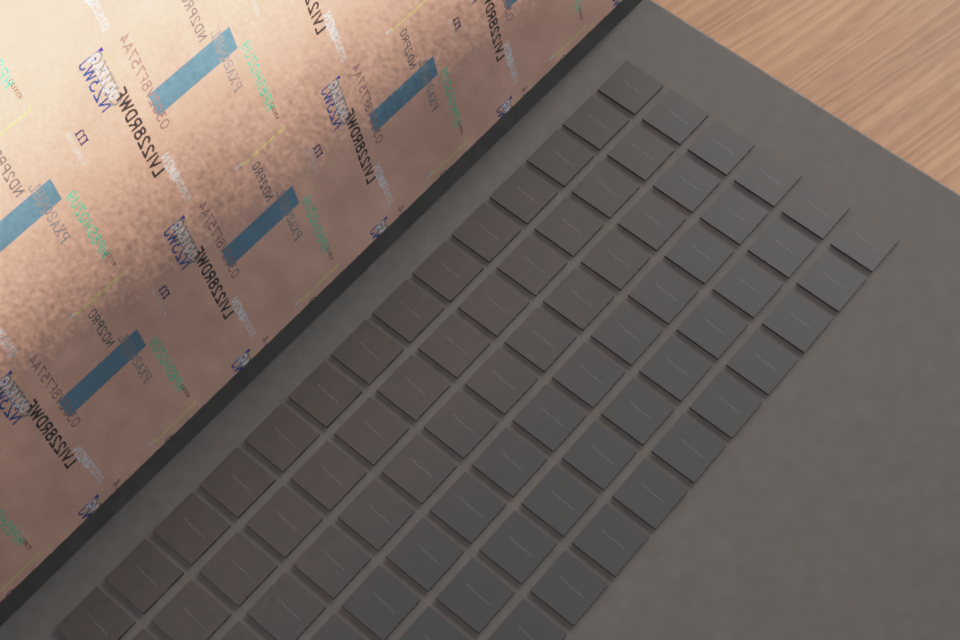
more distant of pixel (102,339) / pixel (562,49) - pixel (562,49)
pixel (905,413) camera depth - 0.48 m
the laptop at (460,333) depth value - 0.49 m
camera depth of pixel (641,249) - 0.50 m
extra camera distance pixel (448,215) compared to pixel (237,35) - 0.10 m
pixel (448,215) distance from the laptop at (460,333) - 0.04 m
